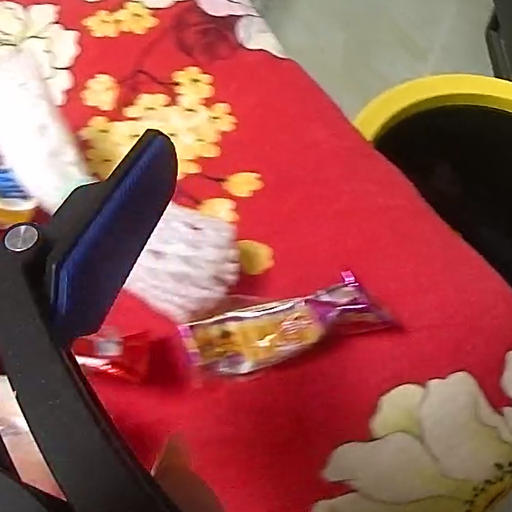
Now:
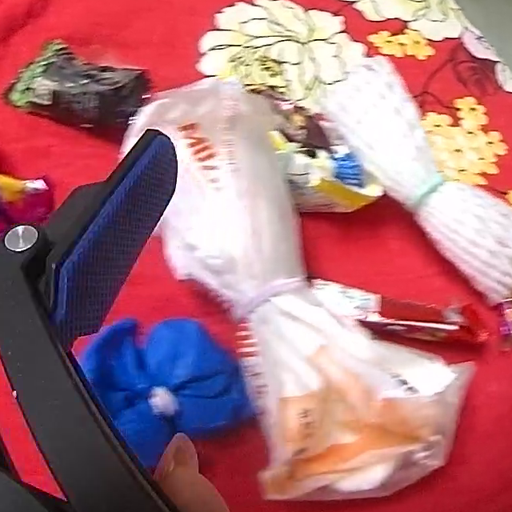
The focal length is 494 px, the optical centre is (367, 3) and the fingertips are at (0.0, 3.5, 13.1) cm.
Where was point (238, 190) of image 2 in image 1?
out of view
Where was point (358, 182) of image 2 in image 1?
[19, 194]
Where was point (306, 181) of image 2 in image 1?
out of view
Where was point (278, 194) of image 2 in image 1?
out of view
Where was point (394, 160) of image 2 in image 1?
[27, 168]
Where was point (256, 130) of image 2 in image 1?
out of view
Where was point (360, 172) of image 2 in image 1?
[18, 183]
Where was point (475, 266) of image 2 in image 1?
[139, 286]
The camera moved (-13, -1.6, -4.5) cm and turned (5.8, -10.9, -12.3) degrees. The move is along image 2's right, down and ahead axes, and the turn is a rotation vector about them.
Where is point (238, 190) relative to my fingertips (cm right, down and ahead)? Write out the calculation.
Match in image 1: out of view, so can't triangulate
Estimated depth ~ 16.6 cm
Right of the camera ~ -4.7 cm
Down from the camera ~ 6.8 cm
Offset = (right, down, depth) - fingertips = (-4.7, 6.8, 16.6) - (0.0, 3.5, 13.1) = (-4.7, 3.3, 3.5) cm
If I closed now, would that point be between the fingertips? no
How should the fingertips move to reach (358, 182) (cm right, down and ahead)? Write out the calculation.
Match in image 1: (19, 194)
Lens distortion: too large to triangulate
Estimated depth ~ 22.7 cm
Right of the camera ~ -0.5 cm
Down from the camera ~ 8.6 cm
Offset = (right, down, depth) - fingertips = (-0.5, 8.6, 22.7) - (0.0, 3.5, 13.1) = (-0.5, 5.1, 9.6) cm
If I closed now, would that point be between the fingertips? no
